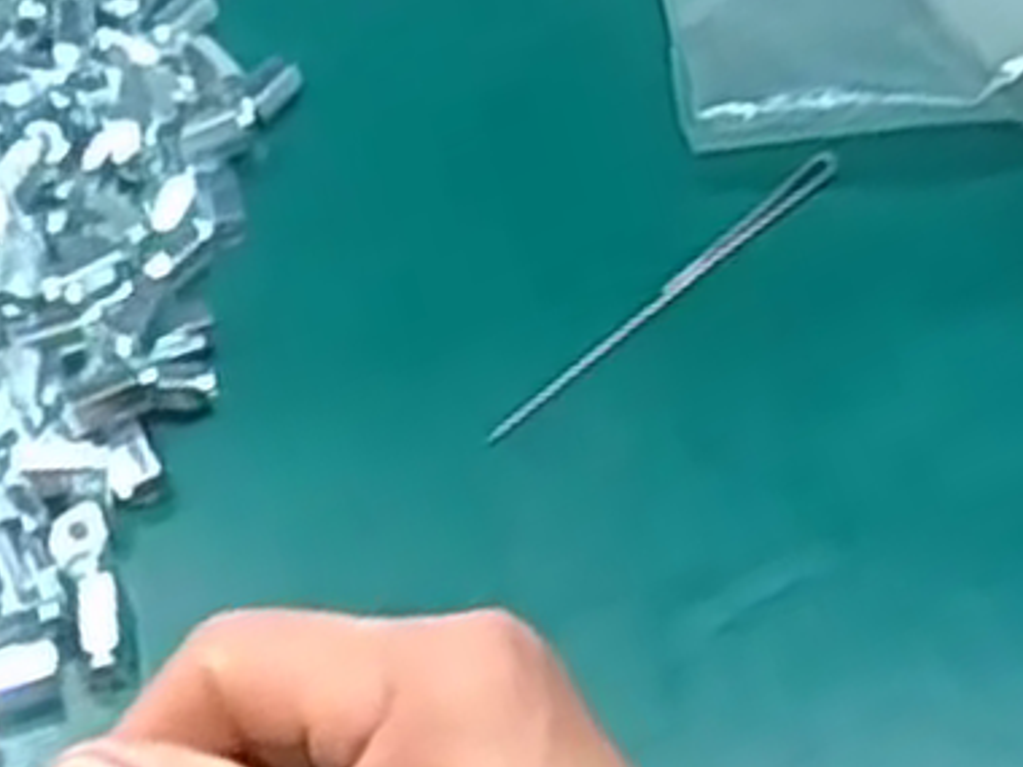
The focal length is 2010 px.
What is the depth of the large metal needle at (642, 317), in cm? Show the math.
Edge pixels: (503, 440), (836, 156)
Actual size ≈ 10.9 cm
Apparent size = √((836 - 503)² + (440 - 156)²) = 438 px
Depth = focal length · actual size / apparent size = 2010 · 10.9 / 438 = 50.0 cm
